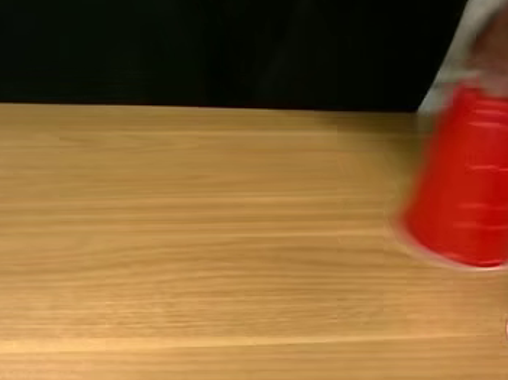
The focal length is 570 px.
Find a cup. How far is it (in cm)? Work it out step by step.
Position in the image: (462, 220)
Edges: (450, 261), (492, 97)
Apparent size = √((492 − 450)² + (261 − 97)²) = 169 px
Real size ≈ 11.5 cm
Depth = focal length × real size / apparent size = 570 × 11.5 / 169 = 38.8 cm
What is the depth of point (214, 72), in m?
0.626
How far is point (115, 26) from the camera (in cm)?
59.4
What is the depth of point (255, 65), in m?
0.625
